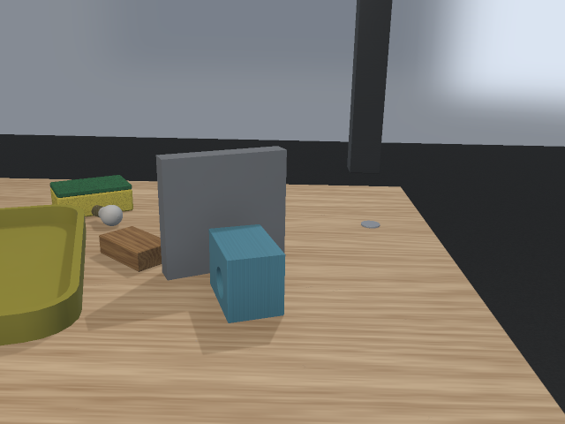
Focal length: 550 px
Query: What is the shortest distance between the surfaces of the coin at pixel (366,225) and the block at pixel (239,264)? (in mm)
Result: 192
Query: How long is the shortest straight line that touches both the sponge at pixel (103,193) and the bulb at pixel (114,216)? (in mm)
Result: 14
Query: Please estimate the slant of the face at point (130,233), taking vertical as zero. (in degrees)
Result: 90
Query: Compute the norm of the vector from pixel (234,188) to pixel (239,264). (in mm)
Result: 108
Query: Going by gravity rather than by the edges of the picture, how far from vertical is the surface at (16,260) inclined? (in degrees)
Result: 90
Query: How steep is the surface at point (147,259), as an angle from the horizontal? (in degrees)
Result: 90
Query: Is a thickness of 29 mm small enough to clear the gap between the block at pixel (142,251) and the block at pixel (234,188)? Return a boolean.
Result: false
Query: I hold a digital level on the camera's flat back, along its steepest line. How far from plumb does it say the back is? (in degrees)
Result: 18
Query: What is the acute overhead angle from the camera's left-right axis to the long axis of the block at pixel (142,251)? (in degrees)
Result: 42
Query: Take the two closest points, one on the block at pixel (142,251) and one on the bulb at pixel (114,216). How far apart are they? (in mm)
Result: 55
